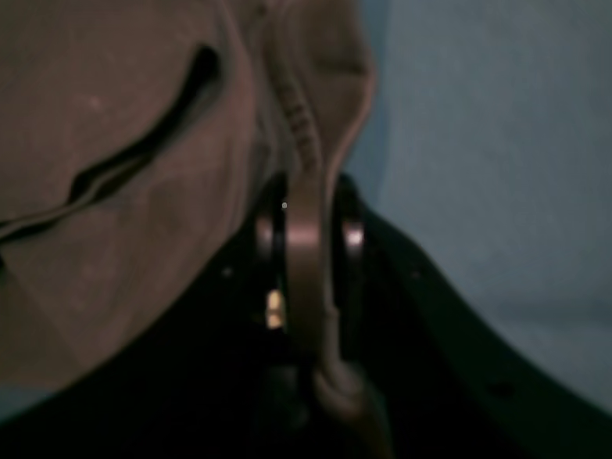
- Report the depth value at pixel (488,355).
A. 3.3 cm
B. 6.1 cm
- B.
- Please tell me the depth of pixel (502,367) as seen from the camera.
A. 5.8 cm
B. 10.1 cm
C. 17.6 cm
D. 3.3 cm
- A.
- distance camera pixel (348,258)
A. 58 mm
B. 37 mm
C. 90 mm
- C.
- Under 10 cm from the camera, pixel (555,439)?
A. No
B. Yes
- B.
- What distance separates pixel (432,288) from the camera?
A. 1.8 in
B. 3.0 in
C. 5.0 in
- B.
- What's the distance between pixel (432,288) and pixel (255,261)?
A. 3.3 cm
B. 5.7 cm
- A.
